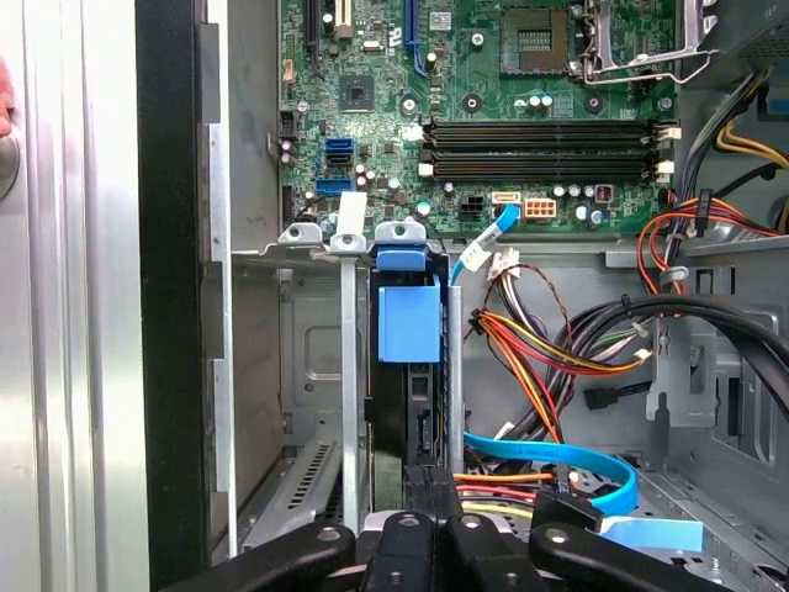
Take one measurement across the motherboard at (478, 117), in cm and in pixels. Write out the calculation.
Actual size ≈ 24.3 cm
Opposite edges: (280, 117), (671, 117)
Apparent size = 671 − 280 = 391 px
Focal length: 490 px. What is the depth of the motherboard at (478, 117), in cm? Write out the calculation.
Distance = focal length × actual size / apparent size = 490 × 24.3 / 391 = 30.5 cm
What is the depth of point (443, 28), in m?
0.302
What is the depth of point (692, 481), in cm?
28.7
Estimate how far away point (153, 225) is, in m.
0.153
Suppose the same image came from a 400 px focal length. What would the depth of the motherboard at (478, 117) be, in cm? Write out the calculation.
Distance = focal length × actual size / apparent size = 400 × 24.3 / 391 = 24.9 cm
